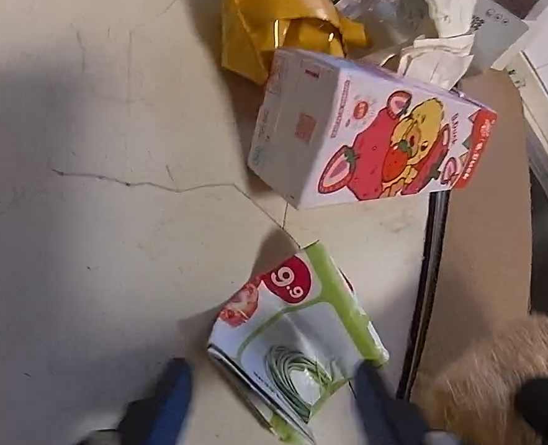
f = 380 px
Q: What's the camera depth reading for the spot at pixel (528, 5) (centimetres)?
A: 18.9 cm
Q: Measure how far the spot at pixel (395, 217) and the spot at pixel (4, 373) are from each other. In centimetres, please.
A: 20.4 cm
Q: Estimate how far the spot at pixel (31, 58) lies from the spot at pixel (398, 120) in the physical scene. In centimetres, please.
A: 14.9 cm
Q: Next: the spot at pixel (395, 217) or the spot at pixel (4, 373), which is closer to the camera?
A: the spot at pixel (4, 373)
